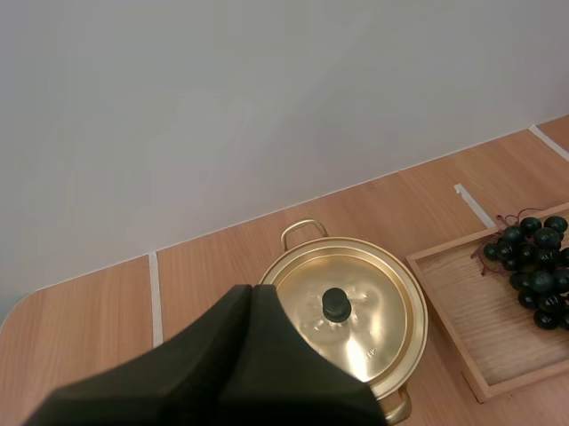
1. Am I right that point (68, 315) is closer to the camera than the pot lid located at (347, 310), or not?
no
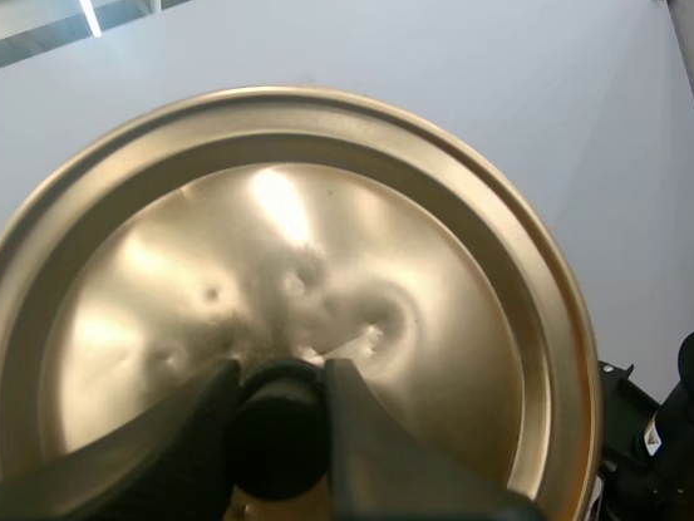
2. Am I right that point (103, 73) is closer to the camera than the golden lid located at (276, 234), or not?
no
